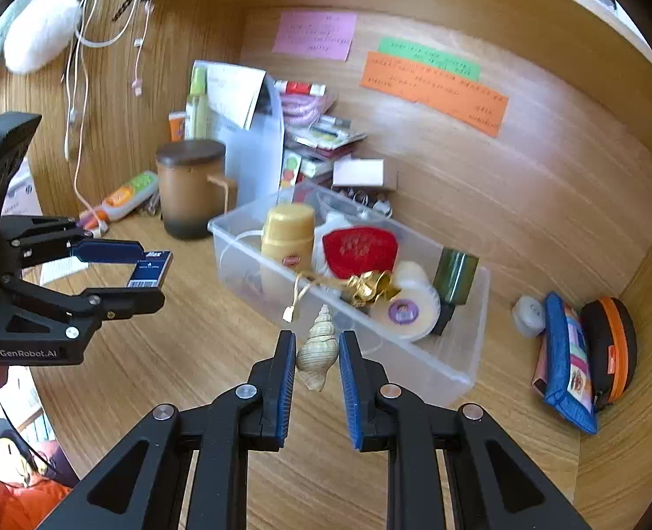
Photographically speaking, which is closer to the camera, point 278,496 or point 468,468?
point 468,468

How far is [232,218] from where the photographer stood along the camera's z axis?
0.25 metres

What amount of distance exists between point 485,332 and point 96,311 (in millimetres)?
388

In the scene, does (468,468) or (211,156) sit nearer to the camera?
(468,468)

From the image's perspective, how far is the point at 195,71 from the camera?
27.4 cm

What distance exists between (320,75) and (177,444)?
46.5cm

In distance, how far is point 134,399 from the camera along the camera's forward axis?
15.7 cm

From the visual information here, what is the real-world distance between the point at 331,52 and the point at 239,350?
1.401 ft

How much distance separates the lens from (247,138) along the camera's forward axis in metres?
0.33

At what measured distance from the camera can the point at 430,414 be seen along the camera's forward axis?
0.230ft

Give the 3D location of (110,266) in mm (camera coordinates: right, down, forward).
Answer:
(-261, -1, 252)

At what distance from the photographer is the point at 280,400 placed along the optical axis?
75mm

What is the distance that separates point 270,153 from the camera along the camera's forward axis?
1.065ft

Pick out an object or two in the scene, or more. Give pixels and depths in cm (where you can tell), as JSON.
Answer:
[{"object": "orange-trimmed case", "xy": [610, 346]}, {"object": "clear plastic bin", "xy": [450, 372]}, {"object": "blue pouch", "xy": [566, 368]}, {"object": "cream spiral seashell", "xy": [317, 350], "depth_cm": 11.4}]

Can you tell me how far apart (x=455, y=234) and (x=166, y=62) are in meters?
0.53

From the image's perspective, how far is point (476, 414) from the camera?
2.47 inches

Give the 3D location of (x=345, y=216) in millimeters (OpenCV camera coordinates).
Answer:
(24, -60, 335)

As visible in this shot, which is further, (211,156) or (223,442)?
(211,156)
